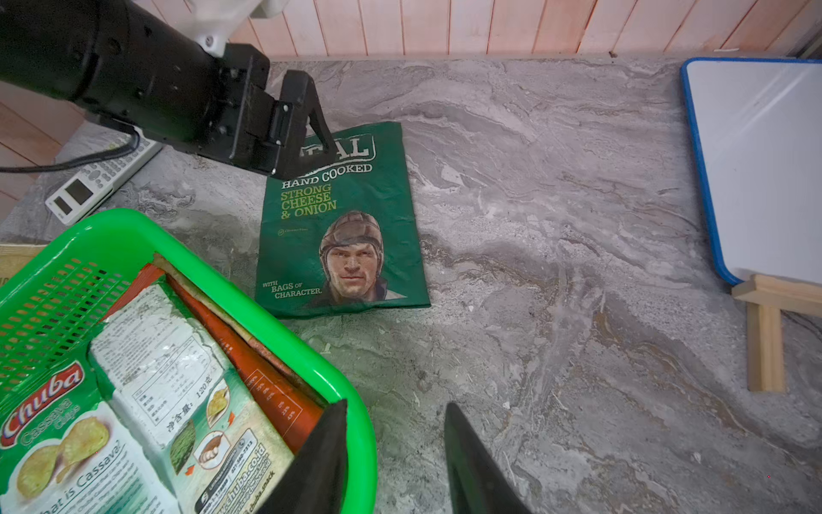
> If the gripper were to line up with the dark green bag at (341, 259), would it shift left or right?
Left, I think.
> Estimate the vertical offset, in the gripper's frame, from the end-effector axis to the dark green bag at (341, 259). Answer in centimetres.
You'd move 6.2 centimetres down.
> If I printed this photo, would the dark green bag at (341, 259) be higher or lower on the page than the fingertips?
The dark green bag at (341, 259) is higher in the photo.
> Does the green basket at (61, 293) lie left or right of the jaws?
That's left.
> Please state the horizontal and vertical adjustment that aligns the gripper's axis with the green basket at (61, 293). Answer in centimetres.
Go 34.1 centimetres left and 7.7 centimetres down.
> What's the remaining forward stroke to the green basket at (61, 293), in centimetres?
Something like 17.8 centimetres.
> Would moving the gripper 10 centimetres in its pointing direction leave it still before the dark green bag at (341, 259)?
yes
